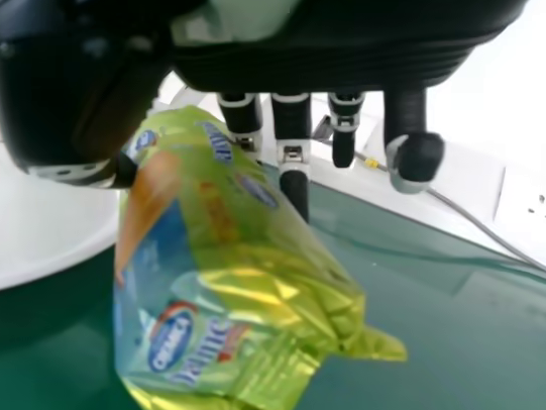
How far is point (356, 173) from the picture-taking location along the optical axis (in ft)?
1.32

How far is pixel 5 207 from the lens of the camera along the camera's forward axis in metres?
0.20

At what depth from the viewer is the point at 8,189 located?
0.700 feet

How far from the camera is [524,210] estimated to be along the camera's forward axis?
37.2cm

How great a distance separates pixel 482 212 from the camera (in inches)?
14.75

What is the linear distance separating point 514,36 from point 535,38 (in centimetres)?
2.7

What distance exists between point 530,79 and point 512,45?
1.81 inches

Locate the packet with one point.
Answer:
(219, 262)

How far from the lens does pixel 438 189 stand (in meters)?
0.39

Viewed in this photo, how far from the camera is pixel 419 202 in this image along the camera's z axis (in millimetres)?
385

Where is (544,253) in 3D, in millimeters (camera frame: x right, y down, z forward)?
(292, 57, 342)

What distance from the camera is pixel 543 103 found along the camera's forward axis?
0.37 meters

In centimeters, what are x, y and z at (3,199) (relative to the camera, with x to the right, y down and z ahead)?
(-16.7, -0.1, 20.2)
